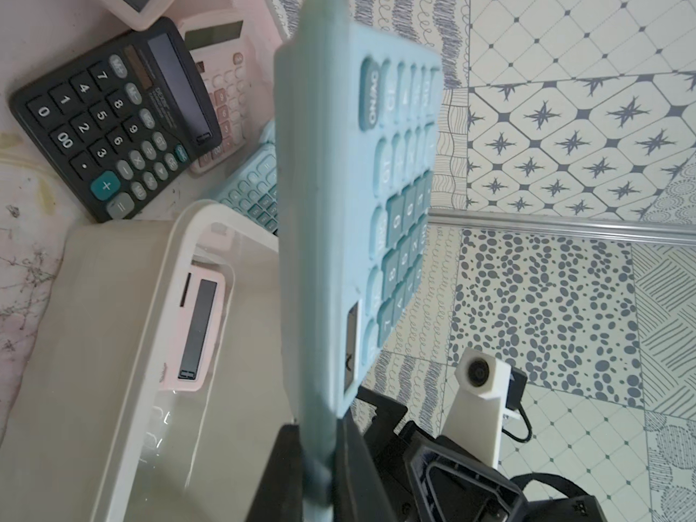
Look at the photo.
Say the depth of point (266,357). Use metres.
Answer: Roughly 0.390 m.
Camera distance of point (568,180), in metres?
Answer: The depth is 0.747 m.
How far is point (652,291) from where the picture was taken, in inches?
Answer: 31.3 in or so.
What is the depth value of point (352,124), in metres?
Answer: Somewhere near 0.074 m.
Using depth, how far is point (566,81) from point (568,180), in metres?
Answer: Close to 0.245 m.
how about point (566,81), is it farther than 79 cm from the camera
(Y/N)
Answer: N
